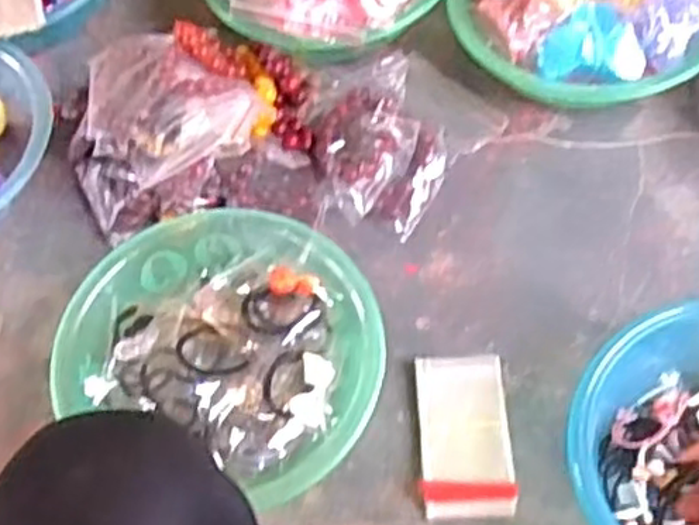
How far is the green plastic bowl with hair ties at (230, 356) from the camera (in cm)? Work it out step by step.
Edge pixels: (85, 276), (375, 410)
Actual span ≈ 24.5 cm
Span in the image = √((375 − 85)² + (410 − 276)²) = 319 px
Focal length ≈ 870 px
Distance from the camera = focal length × actual span / span in the image = 870 × 24.5 / 319 = 66.8 cm
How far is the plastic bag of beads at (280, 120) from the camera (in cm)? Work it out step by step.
Edge pixels: (69, 149), (446, 144)
Actual span ≈ 32.1 cm
Span in the image = √((446 − 69)² + (149 − 144)²) = 377 px
Distance from the camera = focal length × actual span / span in the image = 870 × 32.1 / 377 = 74.1 cm
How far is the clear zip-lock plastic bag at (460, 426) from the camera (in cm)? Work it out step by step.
Edge pixels: (461, 357), (470, 519)
Actual span ≈ 12.2 cm
Span in the image = √((470 − 461)² + (519 − 357)²) = 162 px
Distance from the camera = focal length × actual span / span in the image = 870 × 12.2 / 162 = 65.5 cm
